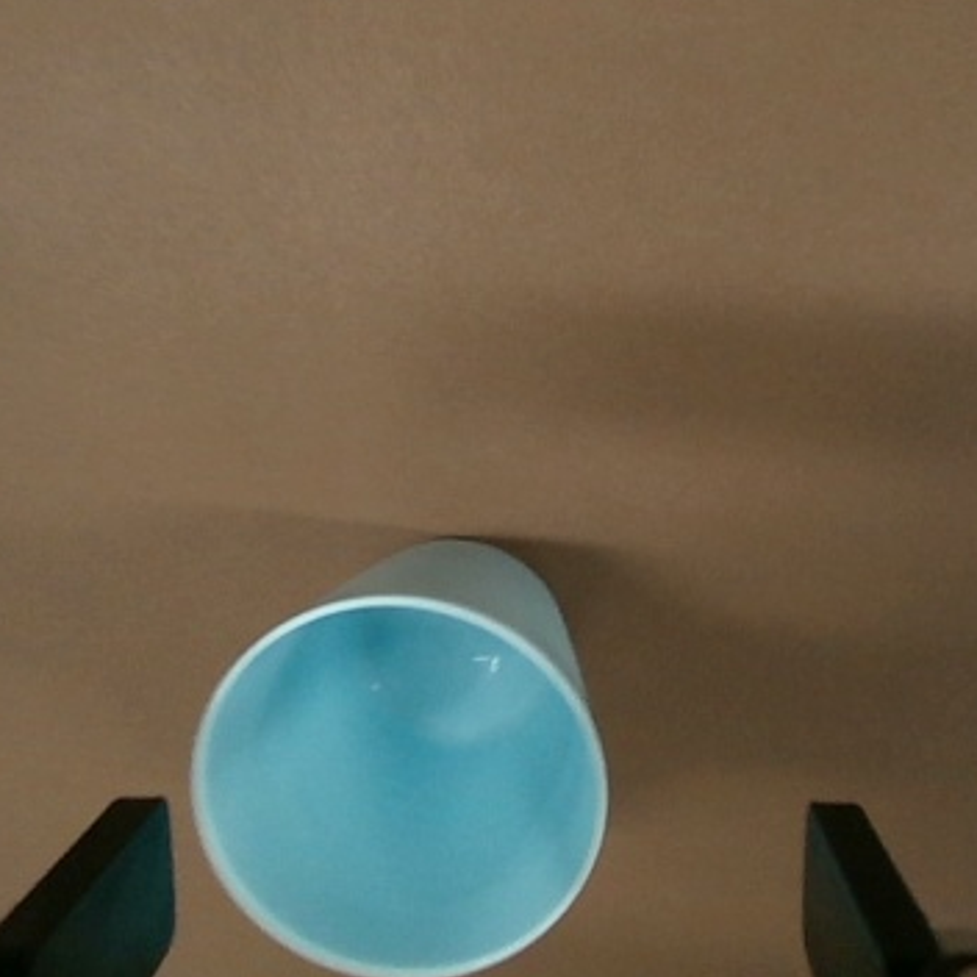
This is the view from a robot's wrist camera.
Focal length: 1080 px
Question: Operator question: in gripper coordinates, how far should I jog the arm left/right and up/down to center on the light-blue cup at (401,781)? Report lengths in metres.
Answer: 0.028 metres left and 0.025 metres down

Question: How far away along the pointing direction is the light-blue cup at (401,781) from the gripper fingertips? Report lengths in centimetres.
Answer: 9.6 centimetres

